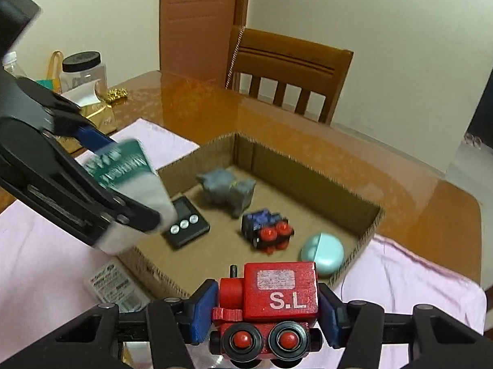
the red toy train at column 266, row 312, width
4 centimeters
Say which is nearer to the lens: the box at column 316, row 204 or the red toy train at column 266, row 312.
the red toy train
